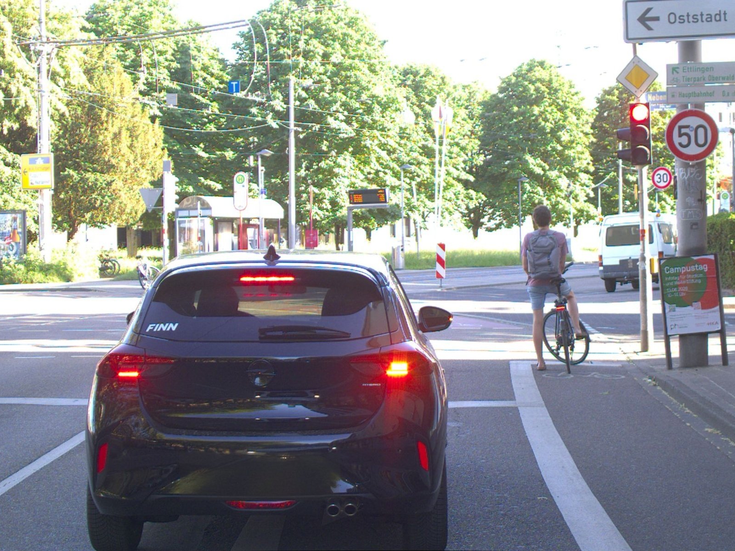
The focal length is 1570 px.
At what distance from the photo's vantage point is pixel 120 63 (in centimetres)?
6383

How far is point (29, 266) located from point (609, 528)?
162ft

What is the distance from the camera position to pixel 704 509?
8.93 metres

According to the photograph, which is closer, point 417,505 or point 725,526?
point 417,505

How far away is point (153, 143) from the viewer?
208ft

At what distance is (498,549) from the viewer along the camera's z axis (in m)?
7.84

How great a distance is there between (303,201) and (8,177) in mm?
18079

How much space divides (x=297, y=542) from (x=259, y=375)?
2.74 feet

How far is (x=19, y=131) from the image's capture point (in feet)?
193

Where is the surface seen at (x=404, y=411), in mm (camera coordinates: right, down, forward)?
(167, 599, 7002)

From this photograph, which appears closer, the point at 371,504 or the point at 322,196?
the point at 371,504

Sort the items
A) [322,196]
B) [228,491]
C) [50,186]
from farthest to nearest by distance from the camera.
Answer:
[322,196] > [50,186] > [228,491]

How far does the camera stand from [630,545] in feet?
25.7

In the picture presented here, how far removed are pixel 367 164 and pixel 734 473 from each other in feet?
222

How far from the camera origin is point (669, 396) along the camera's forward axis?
15.3 m

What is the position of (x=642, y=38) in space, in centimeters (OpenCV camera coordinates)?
(305, -261, 1746)

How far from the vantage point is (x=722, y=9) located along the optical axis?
17327 millimetres

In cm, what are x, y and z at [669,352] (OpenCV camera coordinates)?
(398, 100, 2072)

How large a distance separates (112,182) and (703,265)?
30205mm

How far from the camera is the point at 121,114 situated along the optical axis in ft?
207

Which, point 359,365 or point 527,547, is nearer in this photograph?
point 359,365

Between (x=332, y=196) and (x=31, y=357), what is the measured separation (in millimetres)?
57256

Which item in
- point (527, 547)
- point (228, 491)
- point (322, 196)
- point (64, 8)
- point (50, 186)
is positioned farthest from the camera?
point (322, 196)
